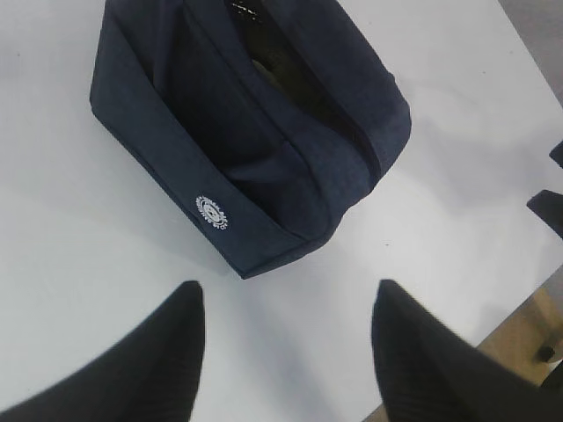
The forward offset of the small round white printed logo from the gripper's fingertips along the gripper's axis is 9 inches.
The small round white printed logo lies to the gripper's left.
